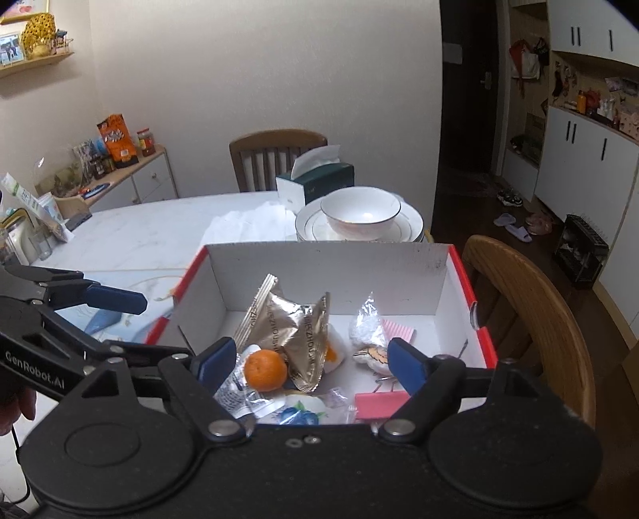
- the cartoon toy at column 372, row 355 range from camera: 11 inches.
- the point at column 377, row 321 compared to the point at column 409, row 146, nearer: The point at column 377, row 321.
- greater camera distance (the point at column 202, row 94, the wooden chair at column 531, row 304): The point at column 202, row 94.
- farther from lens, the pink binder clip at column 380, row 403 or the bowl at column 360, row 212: The bowl.
